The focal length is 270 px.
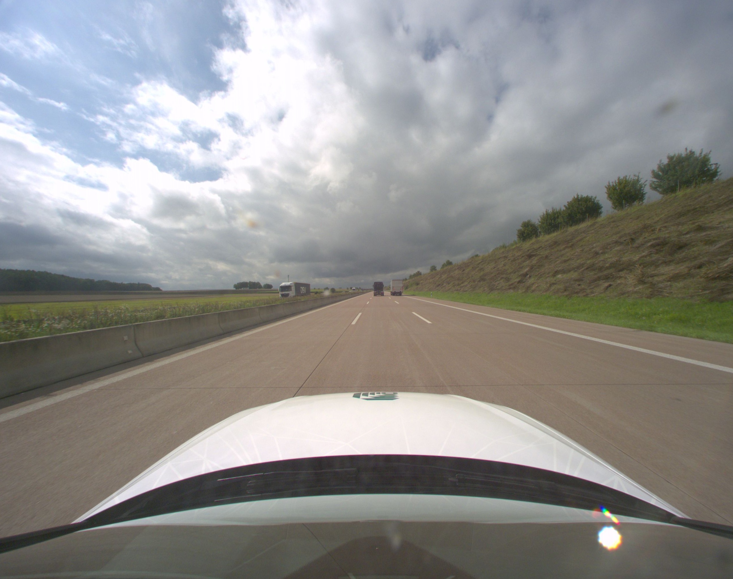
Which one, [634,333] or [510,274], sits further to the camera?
[510,274]

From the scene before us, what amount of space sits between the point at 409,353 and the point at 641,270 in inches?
720

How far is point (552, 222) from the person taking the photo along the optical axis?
45018mm

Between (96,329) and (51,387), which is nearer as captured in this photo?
(51,387)

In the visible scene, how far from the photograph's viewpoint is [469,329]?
1018 centimetres

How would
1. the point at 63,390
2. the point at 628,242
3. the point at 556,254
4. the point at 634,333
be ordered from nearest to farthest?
the point at 63,390
the point at 634,333
the point at 628,242
the point at 556,254

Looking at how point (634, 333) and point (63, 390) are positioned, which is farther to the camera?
point (634, 333)

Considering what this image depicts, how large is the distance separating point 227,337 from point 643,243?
27.0 meters

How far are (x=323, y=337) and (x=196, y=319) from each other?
4.20 m

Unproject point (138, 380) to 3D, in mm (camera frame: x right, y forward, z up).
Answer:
(-4169, 4906, -1626)

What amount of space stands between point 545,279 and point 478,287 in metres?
15.0

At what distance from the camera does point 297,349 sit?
7.21 metres

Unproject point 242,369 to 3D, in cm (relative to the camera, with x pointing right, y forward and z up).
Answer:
(-256, 544, -159)

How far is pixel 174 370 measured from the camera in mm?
5470

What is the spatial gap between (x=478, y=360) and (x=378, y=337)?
3.52 meters

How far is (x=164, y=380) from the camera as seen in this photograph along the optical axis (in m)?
4.83

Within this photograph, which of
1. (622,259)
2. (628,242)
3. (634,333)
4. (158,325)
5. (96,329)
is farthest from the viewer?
(628,242)

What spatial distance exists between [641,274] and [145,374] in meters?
23.4

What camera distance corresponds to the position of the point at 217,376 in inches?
197

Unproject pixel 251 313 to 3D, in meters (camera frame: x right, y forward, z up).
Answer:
(-5.62, 12.85, -1.21)

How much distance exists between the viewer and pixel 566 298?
19767mm

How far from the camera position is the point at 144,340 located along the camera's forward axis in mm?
6909

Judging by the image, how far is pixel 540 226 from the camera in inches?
1892
